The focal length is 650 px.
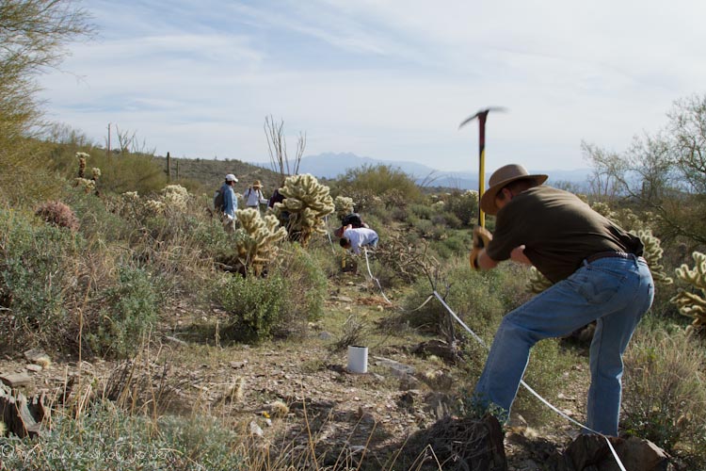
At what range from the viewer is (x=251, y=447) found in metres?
3.36

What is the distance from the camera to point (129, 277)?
5.72m

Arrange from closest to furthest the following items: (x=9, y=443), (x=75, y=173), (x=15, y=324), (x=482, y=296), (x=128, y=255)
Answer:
(x=9, y=443)
(x=15, y=324)
(x=128, y=255)
(x=482, y=296)
(x=75, y=173)

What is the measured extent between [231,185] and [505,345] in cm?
963

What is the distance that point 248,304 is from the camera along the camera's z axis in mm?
6426

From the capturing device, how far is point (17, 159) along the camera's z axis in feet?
34.6

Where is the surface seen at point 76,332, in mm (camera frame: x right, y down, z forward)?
(-2305, 805, 5391)

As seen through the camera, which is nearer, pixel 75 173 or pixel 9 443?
pixel 9 443

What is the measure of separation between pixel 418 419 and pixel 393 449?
62 centimetres

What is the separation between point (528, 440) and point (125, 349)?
124 inches

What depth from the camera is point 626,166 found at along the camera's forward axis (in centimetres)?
1911

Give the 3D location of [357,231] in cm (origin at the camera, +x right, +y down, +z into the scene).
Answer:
(8, -8, 1190)

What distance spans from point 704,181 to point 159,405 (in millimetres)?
14121

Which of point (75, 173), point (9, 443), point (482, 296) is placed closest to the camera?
point (9, 443)

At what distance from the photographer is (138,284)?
18.6 ft

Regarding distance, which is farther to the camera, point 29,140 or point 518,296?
point 29,140

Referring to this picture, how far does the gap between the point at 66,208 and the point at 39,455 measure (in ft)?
19.3

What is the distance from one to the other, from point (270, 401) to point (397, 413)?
915mm

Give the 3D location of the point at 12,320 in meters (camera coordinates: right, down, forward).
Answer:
(-2.72, 0.68, 5.16)

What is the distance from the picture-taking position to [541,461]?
395 cm

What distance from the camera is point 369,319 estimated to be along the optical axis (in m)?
8.11

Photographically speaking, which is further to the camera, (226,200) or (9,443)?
(226,200)

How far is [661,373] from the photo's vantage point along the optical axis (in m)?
4.91
